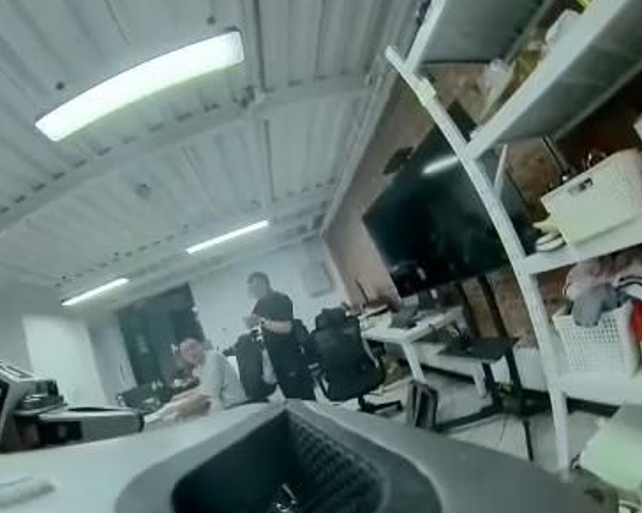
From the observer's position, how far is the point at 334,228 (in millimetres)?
4686

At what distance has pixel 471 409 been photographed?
1.725 metres

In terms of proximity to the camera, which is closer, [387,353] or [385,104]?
[385,104]

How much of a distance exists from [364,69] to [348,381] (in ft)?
9.022

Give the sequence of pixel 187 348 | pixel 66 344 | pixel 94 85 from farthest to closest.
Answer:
pixel 66 344
pixel 187 348
pixel 94 85

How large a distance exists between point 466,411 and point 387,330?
3.043 feet

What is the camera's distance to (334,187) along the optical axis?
4.101 metres

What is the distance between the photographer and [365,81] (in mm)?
2059

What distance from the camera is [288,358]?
2.196 metres

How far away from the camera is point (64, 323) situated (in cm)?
299.4

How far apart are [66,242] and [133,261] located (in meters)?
1.109

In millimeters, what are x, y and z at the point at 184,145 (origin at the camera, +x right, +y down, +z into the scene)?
(-1061, -902, 1877)

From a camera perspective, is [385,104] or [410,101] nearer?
[410,101]

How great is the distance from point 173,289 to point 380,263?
348.0 cm

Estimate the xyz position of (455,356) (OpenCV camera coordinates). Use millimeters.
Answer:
(766, 549, 1377)

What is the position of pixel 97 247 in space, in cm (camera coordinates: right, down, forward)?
(-295.3, -16.0, 285.2)

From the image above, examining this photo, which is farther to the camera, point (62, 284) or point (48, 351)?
point (62, 284)

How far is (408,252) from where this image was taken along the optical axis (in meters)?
1.735

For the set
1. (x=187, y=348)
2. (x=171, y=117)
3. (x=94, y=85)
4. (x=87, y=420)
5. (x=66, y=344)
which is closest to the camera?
(x=87, y=420)

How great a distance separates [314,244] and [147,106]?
352.9 cm

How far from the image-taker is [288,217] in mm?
4426

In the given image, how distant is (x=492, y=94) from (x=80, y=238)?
153.29 inches

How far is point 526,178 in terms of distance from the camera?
49.51 inches
